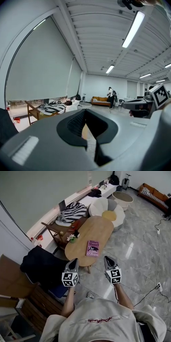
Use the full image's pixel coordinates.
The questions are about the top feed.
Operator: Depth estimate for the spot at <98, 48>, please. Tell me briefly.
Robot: Depth: 1.85 m.
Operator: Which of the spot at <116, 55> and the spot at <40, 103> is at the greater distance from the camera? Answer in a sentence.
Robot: The spot at <116, 55> is the more distant one.
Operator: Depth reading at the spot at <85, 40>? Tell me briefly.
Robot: Depth: 1.53 m.
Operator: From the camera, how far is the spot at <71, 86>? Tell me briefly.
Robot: Close to 2.33 m.
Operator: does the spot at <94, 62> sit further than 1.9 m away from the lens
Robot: Yes
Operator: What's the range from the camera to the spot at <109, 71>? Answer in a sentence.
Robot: The depth is 3.18 m.
